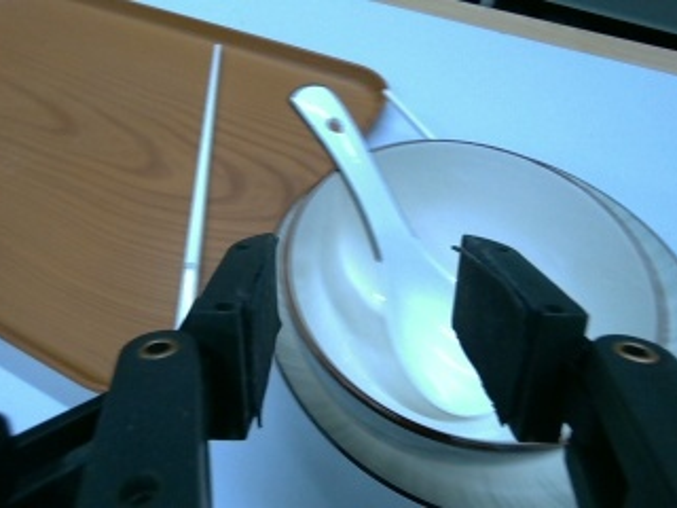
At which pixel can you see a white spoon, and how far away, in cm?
(383, 244), 16.5 cm

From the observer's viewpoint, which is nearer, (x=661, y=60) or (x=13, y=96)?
(x=13, y=96)

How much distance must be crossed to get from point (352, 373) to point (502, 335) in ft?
0.307

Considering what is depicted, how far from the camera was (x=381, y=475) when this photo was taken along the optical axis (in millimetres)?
142

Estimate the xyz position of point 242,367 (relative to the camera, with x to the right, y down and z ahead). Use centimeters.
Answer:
(-1.6, 1.8, 7.4)

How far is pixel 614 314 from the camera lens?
147 millimetres

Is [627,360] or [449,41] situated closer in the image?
[627,360]

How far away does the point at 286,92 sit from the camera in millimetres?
318

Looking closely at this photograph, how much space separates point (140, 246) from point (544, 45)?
0.357 m

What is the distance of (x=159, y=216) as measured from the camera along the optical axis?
241 millimetres

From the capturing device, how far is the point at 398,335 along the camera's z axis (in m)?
0.165

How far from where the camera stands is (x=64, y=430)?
64 mm

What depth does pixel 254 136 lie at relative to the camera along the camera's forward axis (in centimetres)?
28.6

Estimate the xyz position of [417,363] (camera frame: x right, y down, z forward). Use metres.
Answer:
(0.028, 0.039, 0.164)

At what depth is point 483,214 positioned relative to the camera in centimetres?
18.9

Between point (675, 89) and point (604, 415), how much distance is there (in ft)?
1.288

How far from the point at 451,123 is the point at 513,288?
25.1 centimetres
